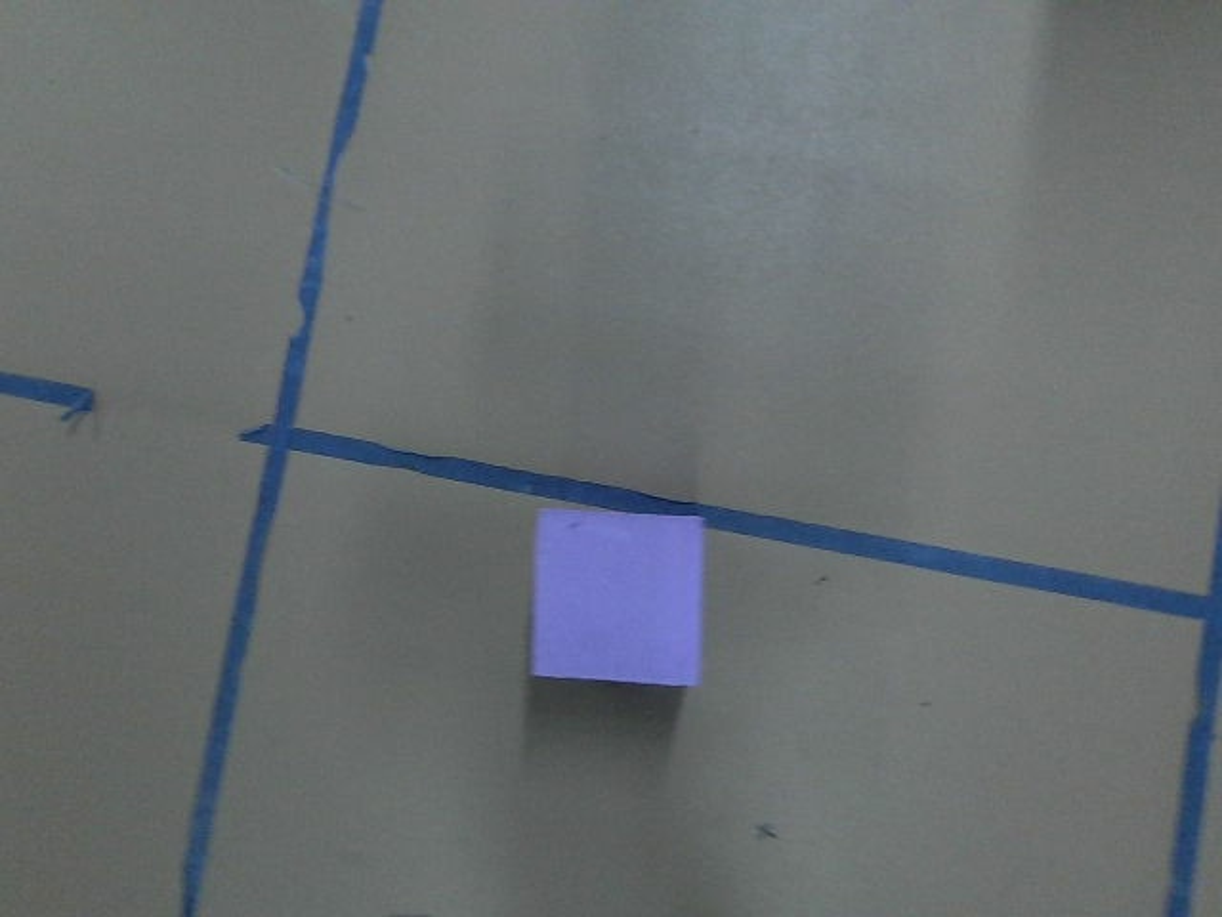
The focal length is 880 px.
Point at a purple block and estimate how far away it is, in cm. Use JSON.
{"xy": [617, 574], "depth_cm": 31.5}
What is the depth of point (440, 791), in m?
0.37
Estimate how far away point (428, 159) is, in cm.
39.3
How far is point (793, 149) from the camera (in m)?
0.38
